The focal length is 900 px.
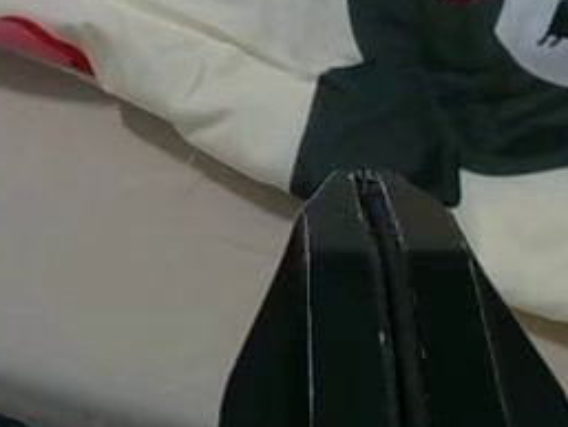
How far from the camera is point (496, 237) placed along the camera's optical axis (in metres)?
0.34

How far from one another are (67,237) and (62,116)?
0.179 ft

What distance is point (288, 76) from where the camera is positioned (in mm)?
356

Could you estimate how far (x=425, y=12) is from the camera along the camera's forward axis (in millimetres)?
354

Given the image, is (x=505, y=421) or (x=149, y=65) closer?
(x=505, y=421)

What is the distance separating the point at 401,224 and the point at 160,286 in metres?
0.29

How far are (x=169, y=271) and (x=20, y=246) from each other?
2.59 inches

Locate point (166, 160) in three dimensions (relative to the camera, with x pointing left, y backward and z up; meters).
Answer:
(0.050, -0.386, 0.024)

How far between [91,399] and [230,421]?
0.32m

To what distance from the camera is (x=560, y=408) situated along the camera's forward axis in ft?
0.25

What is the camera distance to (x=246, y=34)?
14.16 inches

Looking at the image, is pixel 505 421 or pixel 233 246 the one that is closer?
pixel 505 421

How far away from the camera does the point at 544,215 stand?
1.099 ft

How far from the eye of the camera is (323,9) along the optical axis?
0.36 meters

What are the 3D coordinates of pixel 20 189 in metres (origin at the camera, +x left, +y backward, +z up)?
(0.114, -0.392, 0.011)

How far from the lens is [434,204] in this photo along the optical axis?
3.71 inches

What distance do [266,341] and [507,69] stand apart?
288 mm

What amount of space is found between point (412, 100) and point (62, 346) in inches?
6.84

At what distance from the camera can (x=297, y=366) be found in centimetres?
7.8

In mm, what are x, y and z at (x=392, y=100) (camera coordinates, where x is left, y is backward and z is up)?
(-44, -353, 45)

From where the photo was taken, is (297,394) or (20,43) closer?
(297,394)
